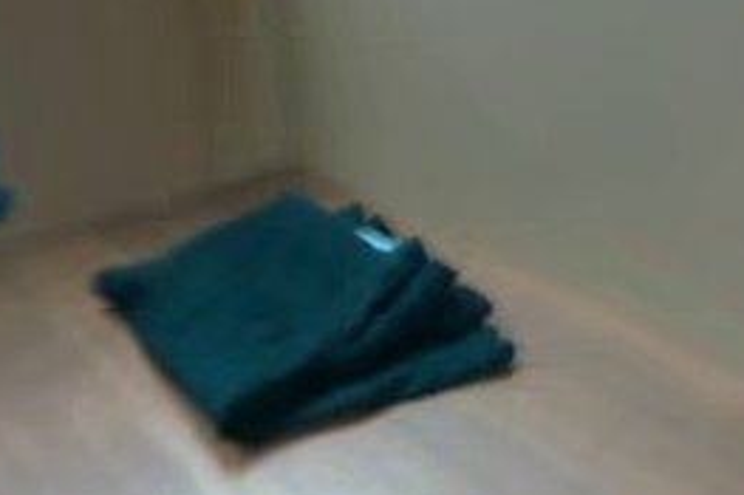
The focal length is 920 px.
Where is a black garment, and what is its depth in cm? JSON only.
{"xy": [298, 315], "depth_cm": 75.1}
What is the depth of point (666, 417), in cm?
65.8
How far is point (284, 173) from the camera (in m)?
1.139
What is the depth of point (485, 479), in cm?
60.5
